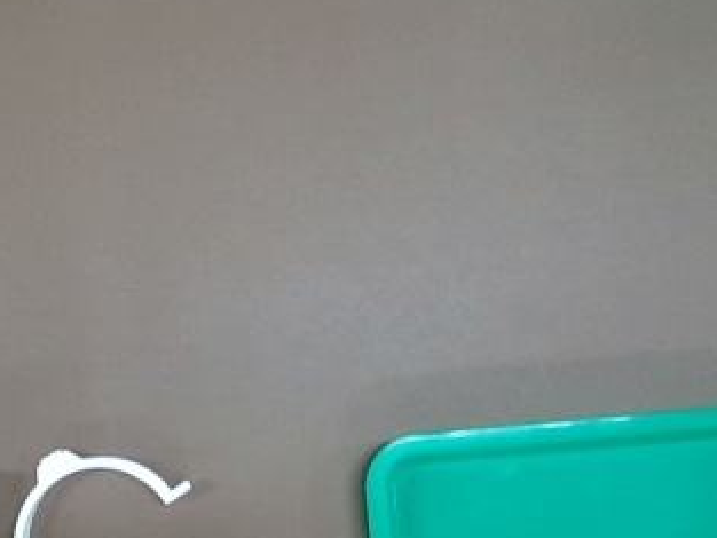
Measured in 3D, the distance from pixel (475,328) to pixel (658,342) is 13.2 centimetres.
From pixel (500,305) to pixel (30,76) it is 38.0 centimetres.
Taking depth into account, pixel (502,81) and pixel (438,154) are 7.1 centimetres apart.
The range from the camera to pixel (500,305) is 65.4 centimetres.
The depth of pixel (475,328) is 65.0 centimetres.
